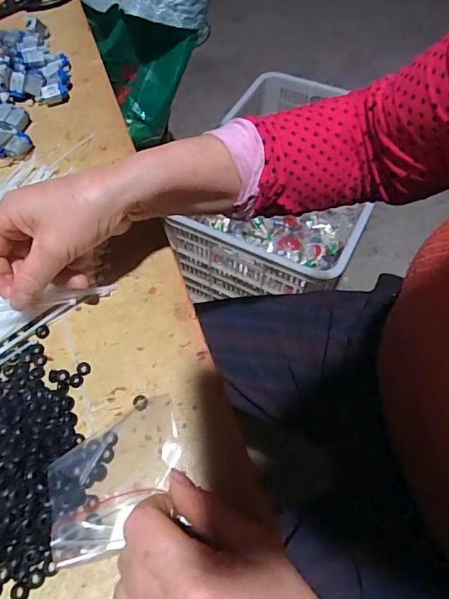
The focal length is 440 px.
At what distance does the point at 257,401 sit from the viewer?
0.55 m

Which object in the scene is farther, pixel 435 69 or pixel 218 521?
pixel 435 69

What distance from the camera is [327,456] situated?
509mm

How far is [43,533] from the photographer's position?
0.855ft

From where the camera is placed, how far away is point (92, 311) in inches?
13.62

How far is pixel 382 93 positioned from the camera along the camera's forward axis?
336 millimetres

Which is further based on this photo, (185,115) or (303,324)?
(185,115)

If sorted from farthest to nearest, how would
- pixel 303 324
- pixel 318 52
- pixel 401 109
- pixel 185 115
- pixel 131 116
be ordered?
pixel 318 52 → pixel 185 115 → pixel 131 116 → pixel 303 324 → pixel 401 109

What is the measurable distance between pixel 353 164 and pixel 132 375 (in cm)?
24.2

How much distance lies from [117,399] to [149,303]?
7.8cm

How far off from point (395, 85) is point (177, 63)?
1.757ft

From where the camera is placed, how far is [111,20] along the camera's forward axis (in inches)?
28.02

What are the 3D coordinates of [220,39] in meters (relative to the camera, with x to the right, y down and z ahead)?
(-0.025, -1.055, 1.714)

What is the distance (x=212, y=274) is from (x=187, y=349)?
0.72 m

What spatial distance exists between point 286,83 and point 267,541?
46.79 inches

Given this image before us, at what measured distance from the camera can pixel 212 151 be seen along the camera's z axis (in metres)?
0.31

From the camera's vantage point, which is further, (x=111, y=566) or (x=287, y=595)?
(x=111, y=566)

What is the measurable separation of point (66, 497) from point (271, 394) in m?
0.31

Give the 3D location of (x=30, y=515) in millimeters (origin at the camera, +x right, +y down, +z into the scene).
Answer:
(-116, 125, 262)

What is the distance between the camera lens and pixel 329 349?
50.6 centimetres

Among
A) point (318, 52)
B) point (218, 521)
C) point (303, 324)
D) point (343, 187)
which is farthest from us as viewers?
point (318, 52)

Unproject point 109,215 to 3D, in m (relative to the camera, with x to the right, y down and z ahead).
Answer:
(-0.079, -0.058, 0.287)

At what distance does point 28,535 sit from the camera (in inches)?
10.20
